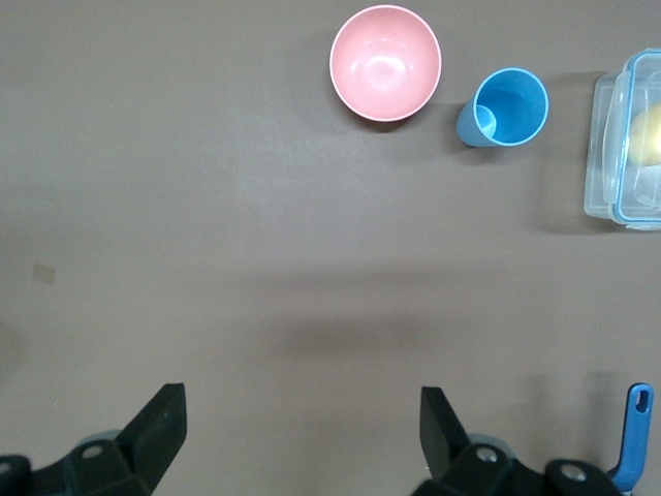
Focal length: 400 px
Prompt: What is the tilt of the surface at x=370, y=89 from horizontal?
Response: Approx. 10 degrees.

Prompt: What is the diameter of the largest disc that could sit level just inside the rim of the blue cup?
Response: Approx. 7.7 cm.

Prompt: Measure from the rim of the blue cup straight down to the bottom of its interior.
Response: Approx. 10.4 cm.

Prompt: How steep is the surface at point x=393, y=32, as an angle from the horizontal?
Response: Approx. 44 degrees.

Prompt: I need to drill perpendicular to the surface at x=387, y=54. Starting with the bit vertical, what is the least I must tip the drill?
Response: Approx. 18 degrees.

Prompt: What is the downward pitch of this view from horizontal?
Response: Approx. 84 degrees.

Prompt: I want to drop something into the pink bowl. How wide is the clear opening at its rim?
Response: Approx. 12.7 cm.

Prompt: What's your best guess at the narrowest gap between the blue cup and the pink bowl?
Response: Approx. 4.0 cm.

